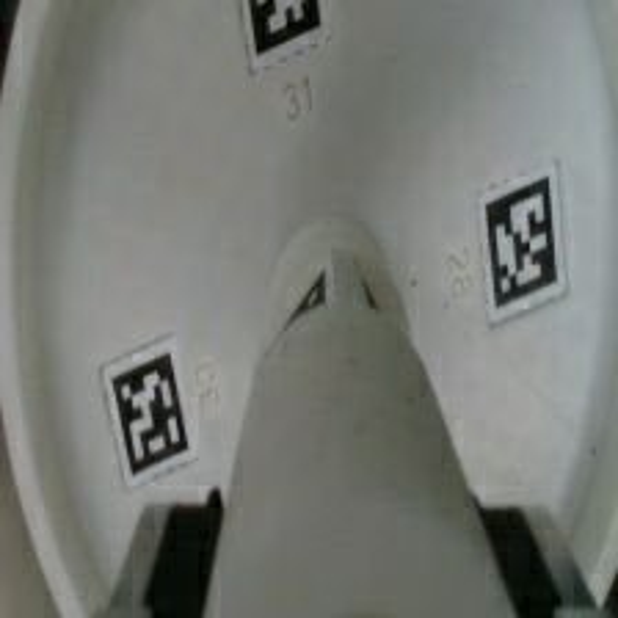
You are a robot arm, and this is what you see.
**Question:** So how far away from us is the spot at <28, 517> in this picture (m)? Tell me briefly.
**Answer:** The depth of the spot at <28, 517> is 0.140 m.

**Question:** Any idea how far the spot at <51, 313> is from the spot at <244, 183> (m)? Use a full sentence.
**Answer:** The distance separating the spot at <51, 313> and the spot at <244, 183> is roughly 0.066 m.

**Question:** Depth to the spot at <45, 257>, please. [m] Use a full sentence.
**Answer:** Looking through the camera, the spot at <45, 257> is about 0.137 m away.

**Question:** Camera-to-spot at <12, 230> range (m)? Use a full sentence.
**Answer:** From the viewpoint of this photo, the spot at <12, 230> is 0.132 m away.

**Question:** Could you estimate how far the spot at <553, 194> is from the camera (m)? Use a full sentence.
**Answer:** Looking through the camera, the spot at <553, 194> is about 0.137 m away.

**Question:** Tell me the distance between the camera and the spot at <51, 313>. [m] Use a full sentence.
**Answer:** The spot at <51, 313> has a depth from the camera of 0.140 m.

